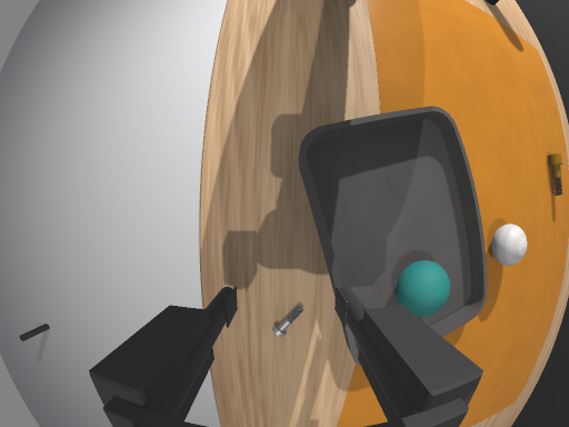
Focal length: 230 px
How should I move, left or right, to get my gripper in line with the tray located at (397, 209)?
Right.
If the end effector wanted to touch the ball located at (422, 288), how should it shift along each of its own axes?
Right 9.0 cm, up 0.7 cm and back 1.7 cm.
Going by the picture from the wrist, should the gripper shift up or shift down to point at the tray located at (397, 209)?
Up.
